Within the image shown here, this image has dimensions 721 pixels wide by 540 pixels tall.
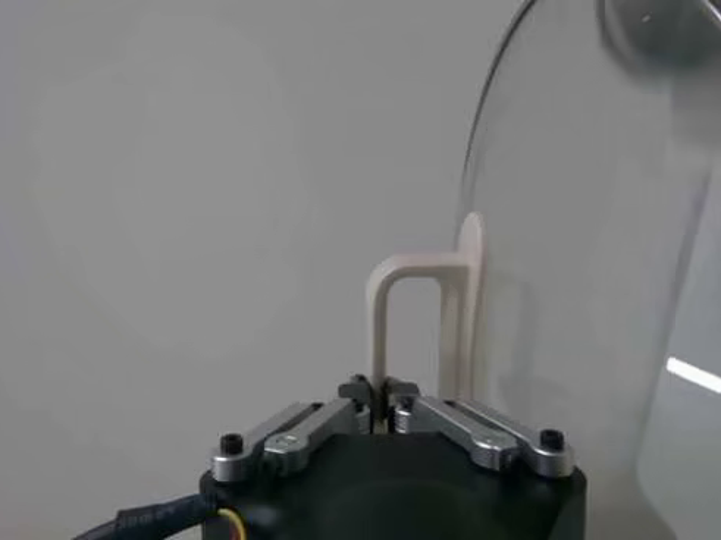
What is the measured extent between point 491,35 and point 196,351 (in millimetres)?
487

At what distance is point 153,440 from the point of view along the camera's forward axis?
2.053ft

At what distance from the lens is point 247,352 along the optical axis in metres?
0.589

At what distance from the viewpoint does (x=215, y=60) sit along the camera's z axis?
1.661 feet

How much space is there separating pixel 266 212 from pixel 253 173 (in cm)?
4.4

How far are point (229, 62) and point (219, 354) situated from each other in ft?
1.102

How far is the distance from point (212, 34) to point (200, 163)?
13.4 centimetres

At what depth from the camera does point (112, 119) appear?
0.525 metres

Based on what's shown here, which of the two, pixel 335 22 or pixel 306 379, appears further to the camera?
pixel 306 379

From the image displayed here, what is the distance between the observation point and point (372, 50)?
1.632 feet

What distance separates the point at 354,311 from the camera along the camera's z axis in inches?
22.46

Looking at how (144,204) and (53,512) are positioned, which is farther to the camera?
(53,512)

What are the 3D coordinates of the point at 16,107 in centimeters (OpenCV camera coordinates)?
(-38.3, -18.0, 52.5)

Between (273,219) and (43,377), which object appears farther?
(43,377)

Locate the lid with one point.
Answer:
(640,264)

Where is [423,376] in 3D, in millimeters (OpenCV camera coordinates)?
(76, 130, 588)

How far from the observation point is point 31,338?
593mm

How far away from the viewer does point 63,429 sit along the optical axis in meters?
0.624
